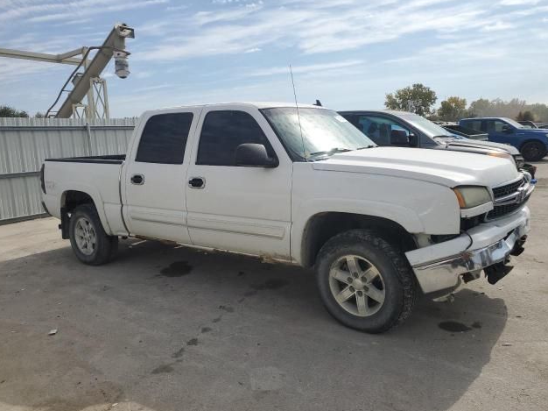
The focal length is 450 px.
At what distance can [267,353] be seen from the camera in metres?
3.53

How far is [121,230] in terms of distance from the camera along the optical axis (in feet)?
18.2

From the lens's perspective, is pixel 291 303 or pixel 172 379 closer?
pixel 172 379

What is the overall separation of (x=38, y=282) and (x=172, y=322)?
92.7 inches

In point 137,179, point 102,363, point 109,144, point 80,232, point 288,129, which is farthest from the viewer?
point 109,144

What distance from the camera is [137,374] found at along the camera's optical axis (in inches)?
129

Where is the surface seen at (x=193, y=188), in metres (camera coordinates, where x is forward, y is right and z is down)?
(4.65, -0.84, -0.17)

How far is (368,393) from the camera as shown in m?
2.95

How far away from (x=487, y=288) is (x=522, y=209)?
0.98 meters

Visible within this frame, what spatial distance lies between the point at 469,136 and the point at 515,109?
2626 inches

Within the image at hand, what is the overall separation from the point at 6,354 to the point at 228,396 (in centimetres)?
205

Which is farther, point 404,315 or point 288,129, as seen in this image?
point 288,129

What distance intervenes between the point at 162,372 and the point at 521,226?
126 inches

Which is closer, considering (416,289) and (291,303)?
(416,289)

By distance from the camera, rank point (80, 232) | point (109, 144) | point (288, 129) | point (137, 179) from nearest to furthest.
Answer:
1. point (288, 129)
2. point (137, 179)
3. point (80, 232)
4. point (109, 144)

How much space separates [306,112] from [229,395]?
9.54 ft

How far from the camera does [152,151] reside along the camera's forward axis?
5117 mm

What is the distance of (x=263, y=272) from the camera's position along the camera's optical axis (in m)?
5.49

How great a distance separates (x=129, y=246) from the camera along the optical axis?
7.04 m

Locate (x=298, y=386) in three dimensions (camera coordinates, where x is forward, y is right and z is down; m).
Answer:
(3.07, 0.16, 1.23)

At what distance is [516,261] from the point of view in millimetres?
5498

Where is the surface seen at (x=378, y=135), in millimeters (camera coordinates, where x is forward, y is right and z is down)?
(8347, 1935, -1296)

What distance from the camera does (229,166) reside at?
441 cm
